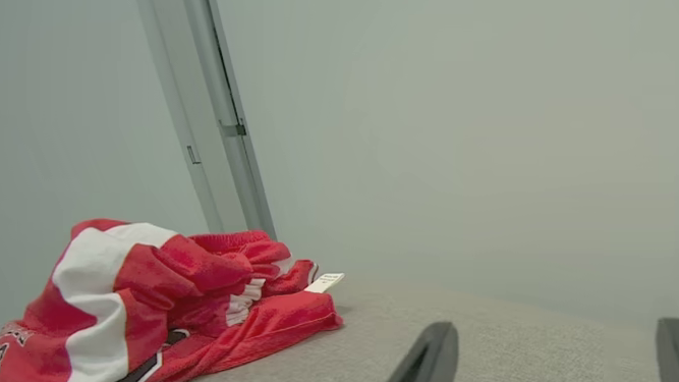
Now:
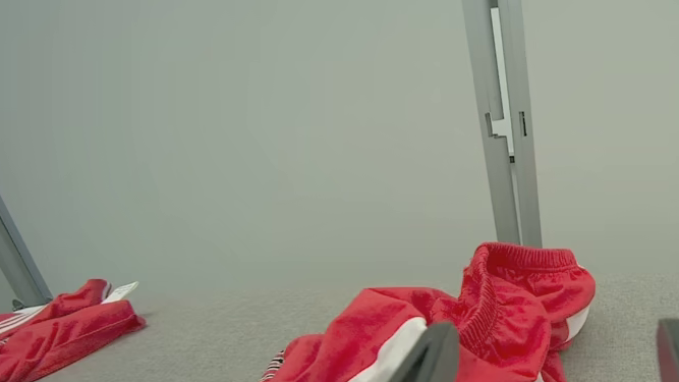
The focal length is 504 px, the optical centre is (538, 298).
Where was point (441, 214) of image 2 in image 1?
[661, 240]
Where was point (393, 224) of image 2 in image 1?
[602, 241]
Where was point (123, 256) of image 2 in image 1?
[339, 220]
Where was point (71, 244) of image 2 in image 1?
[299, 200]
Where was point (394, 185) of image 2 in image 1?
[614, 199]
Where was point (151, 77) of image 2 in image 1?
[394, 51]
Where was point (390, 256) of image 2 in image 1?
[590, 274]
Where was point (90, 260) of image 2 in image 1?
[312, 217]
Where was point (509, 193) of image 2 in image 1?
out of view
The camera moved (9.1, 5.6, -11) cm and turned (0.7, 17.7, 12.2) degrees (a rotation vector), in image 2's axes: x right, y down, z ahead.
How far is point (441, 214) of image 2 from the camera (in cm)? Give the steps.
In image 1: (661, 240)
Lens distortion: small
With the camera's turn undone = (661, 240) rotated by (-0.7, -17.7, -12.2) degrees = (490, 240)
Parallax in x = 490 − 441 = 49 px
Pixels from centre = 490 − 538 = -48 px
Depth = (focal length × move right − pixels from centre × move ahead) ÷ parallax = (504 × 9.1 − (-48) × (-11)) ÷ 49 = (4586.4 − 528) ÷ 49 = 4058.4 ÷ 49 = 82.8 cm
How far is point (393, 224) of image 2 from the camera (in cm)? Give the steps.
In image 1: (602, 241)
Lens distortion: small
With the camera's turn undone = (602, 241) rotated by (-0.7, -17.7, -12.2) degrees = (433, 251)
Parallax in x = 433 − 393 = 40 px
Pixels from centre = 433 − 538 = -105 px
Depth = (focal length × move right − pixels from centre × move ahead) ÷ parallax = (504 × 9.1 − (-105) × (-11)) ÷ 40 = (4586.4 − 1155) ÷ 40 = 3431.4 ÷ 40 = 85.8 cm
